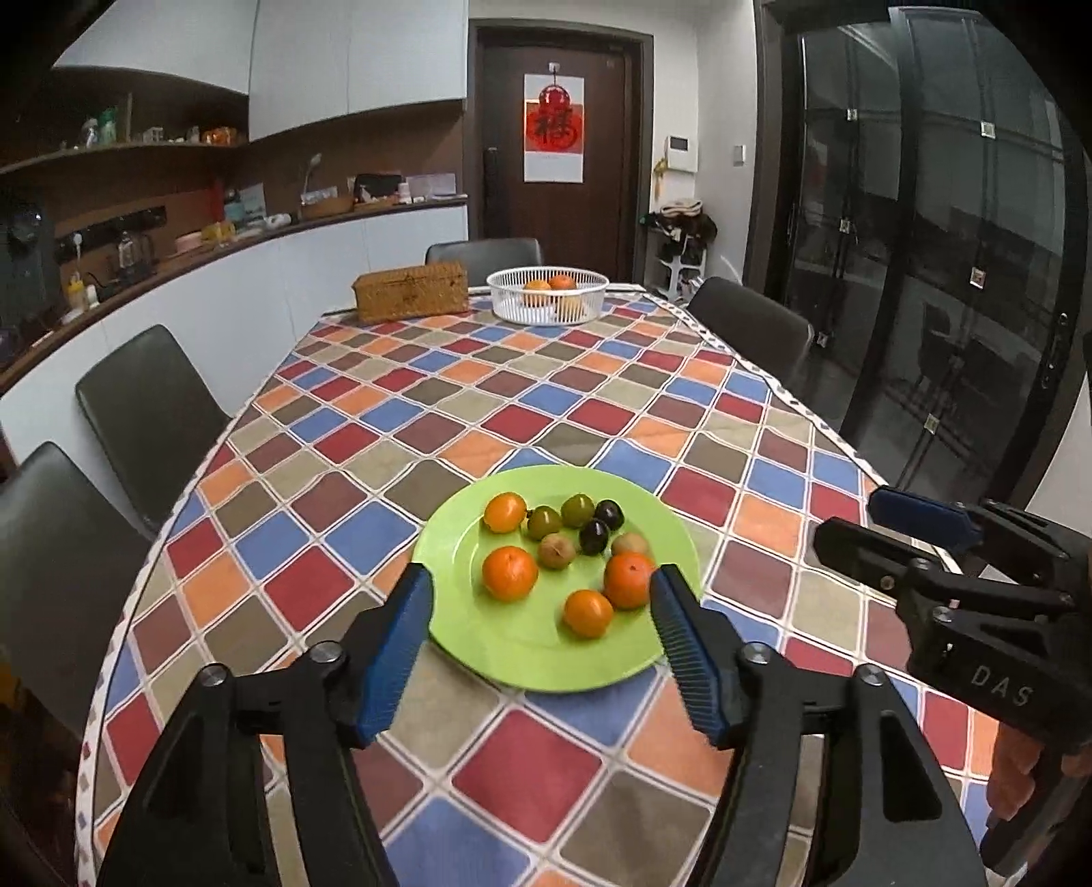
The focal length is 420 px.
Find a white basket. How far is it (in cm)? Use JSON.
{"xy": [513, 303], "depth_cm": 78.4}
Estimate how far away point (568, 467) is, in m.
0.399
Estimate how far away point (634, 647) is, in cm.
25.3
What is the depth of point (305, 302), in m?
1.653
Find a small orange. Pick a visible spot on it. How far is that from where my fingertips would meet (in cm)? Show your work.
Where the fingertips would meet: pixel (540, 573), depth ≈ 13.1 cm
Small orange: pixel (627, 574), depth ≈ 27.8 cm
Ahead = object depth − fingertip depth = 27.8 − 13.1 = 14.7 cm
Right of the fingertips ≈ 5.9 cm
Down from the fingertips ≈ 4.1 cm
Straight-line distance = √(ahead² + right² + down²) = √(14.7² + 5.9² + 4.1²) = 16.4 cm
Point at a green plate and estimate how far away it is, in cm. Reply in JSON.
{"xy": [521, 645], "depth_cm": 26.1}
